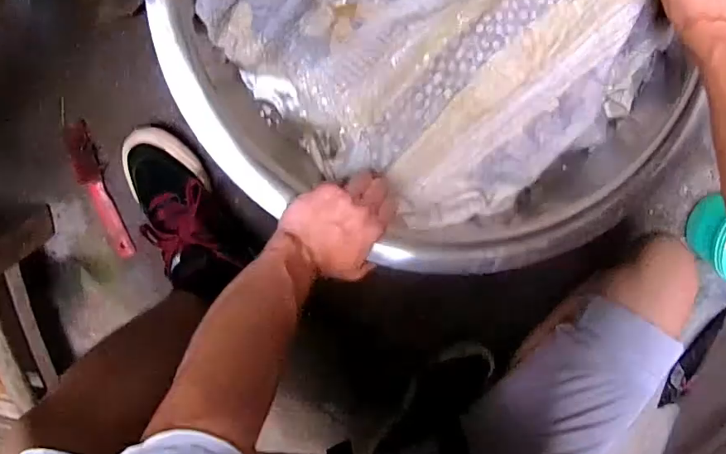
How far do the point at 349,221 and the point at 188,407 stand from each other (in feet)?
0.774

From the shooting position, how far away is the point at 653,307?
0.514 m

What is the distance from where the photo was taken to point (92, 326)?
75.3cm

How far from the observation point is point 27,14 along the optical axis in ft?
1.894

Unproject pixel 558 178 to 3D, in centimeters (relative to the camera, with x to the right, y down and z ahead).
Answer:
(24.3, -5.5, 59.8)

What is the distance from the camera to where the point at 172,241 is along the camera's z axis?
1.941ft

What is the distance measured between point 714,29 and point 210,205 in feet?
2.040

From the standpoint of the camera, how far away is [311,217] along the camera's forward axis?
47.1cm

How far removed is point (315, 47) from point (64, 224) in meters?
0.490

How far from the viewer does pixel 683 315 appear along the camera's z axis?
0.523 metres

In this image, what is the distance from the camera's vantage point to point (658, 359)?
49.9cm

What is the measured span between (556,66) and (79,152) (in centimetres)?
65.4

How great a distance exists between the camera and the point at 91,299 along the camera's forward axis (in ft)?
2.423

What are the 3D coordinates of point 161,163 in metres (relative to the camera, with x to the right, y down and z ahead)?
(-0.259, -0.071, 0.613)

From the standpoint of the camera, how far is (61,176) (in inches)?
25.88

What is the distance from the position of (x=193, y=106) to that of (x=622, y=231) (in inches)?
22.23

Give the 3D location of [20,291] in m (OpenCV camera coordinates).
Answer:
(-0.509, 0.126, 0.631)
